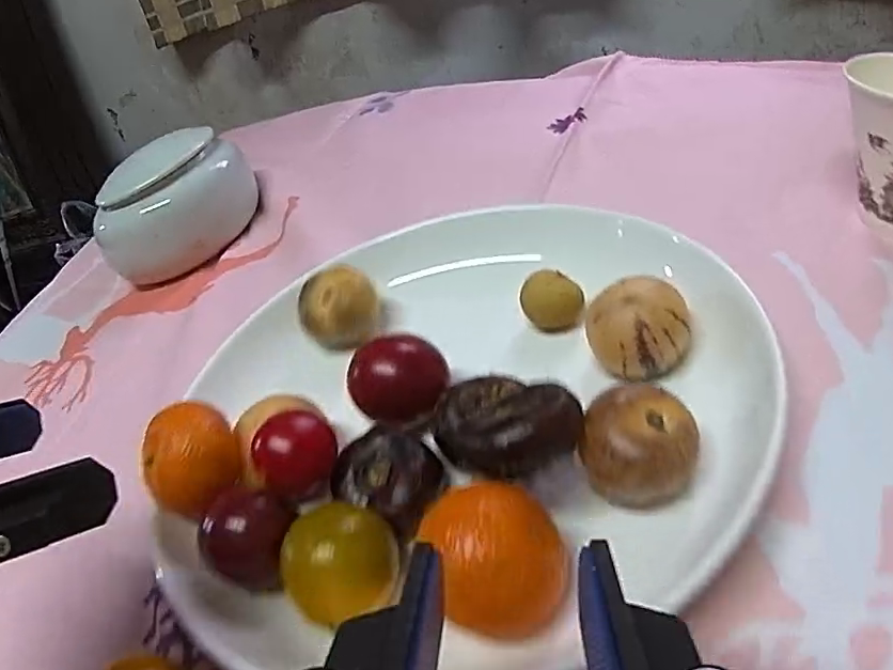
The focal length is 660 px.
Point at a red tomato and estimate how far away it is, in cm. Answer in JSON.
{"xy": [295, 448], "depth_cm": 21.8}
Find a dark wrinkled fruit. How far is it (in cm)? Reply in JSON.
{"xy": [502, 429], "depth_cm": 20.2}
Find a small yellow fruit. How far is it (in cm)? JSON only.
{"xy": [550, 298], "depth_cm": 28.7}
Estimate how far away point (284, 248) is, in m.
0.42
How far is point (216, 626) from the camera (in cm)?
19.7
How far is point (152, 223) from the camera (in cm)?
41.2
